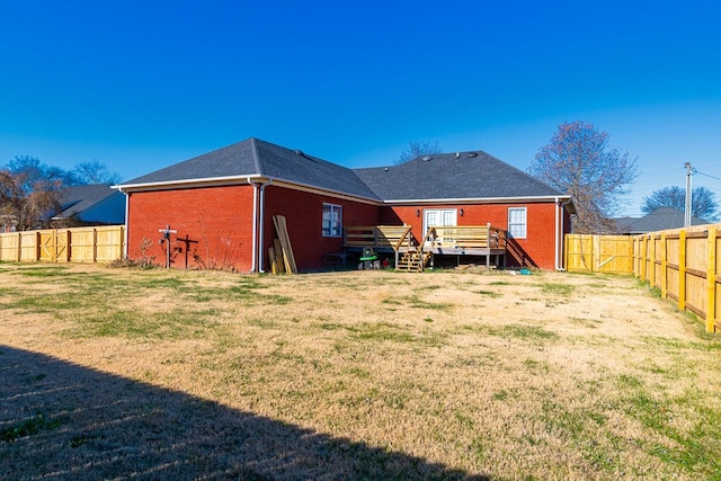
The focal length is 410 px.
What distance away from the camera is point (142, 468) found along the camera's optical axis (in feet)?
7.70

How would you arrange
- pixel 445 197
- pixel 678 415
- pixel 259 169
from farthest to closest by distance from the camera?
pixel 445 197, pixel 259 169, pixel 678 415

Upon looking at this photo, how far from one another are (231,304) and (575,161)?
32.2 metres

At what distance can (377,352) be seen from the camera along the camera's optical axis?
486 centimetres

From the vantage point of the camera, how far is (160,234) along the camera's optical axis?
16453 mm

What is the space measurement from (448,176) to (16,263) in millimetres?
22357

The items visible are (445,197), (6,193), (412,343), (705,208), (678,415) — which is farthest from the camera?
(705,208)

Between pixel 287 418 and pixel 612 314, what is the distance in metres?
6.97

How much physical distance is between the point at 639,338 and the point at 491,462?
4566 mm

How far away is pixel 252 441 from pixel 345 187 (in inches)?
682

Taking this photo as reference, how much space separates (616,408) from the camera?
131 inches

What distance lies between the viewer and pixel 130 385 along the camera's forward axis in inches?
143

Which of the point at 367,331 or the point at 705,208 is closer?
the point at 367,331

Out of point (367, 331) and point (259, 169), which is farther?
point (259, 169)

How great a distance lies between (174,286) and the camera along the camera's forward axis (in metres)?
10.7

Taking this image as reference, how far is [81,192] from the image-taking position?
34.1 metres

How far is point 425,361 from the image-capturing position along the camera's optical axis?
4523 mm

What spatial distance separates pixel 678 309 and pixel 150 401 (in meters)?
9.38

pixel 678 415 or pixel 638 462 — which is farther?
pixel 678 415

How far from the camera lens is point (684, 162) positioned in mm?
26266

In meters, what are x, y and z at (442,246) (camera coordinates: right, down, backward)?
(3.59, 0.25, -18.17)

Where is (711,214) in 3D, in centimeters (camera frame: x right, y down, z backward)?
(4392, -324, -5172)

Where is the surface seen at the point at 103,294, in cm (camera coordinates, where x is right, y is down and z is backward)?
(-573, 120, -920)
